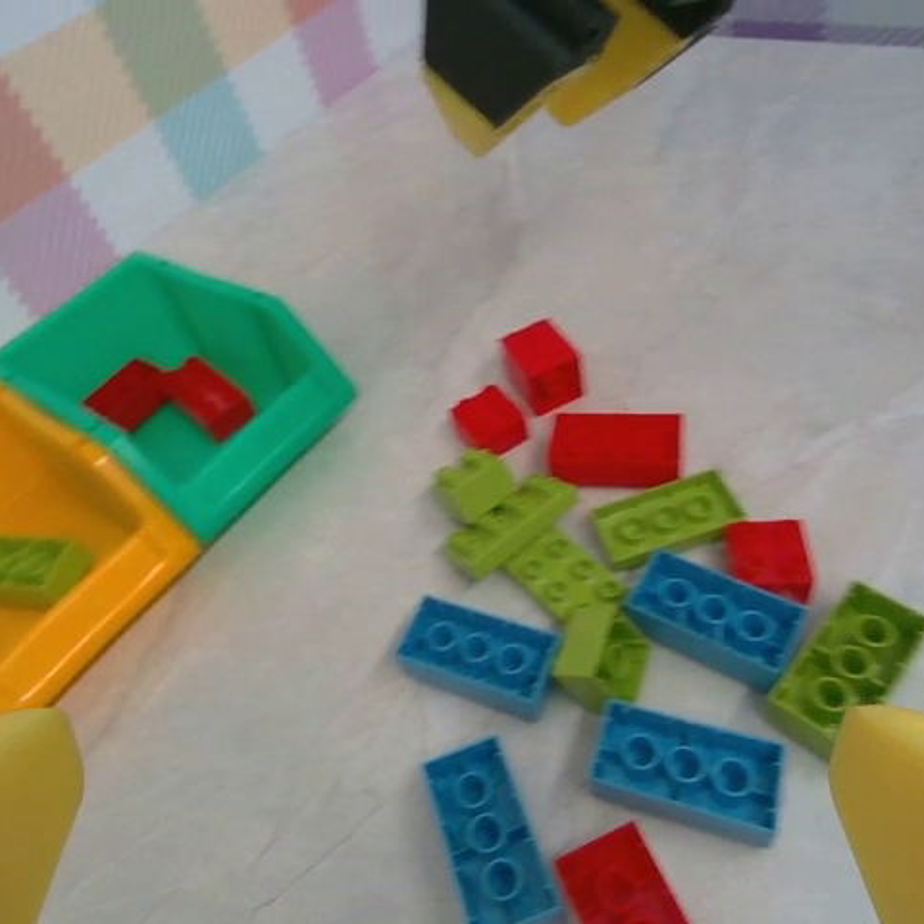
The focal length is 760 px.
Is it more than 16 cm in a straight line from the gripper's fingertips to the red lego located at (611, 876)?
A: No
B: Yes
B
Moving the lime green brick located at (680, 514) toward the blue brick located at (697, 774): up or down, as seen in the picture?
A: down
B: up
A
If we drive the gripper forward 37 cm, do the fingertips stop short of the point where they'd be even with the lime green brick located at (680, 514)?
A: No
B: Yes
A
Along the horizontal axis, does the gripper sit right of the lime green brick located at (680, 514)?
A: No
B: Yes
A
to avoid bumping into the blue brick located at (697, 774), should the gripper go left or right?
A: left
B: right
A
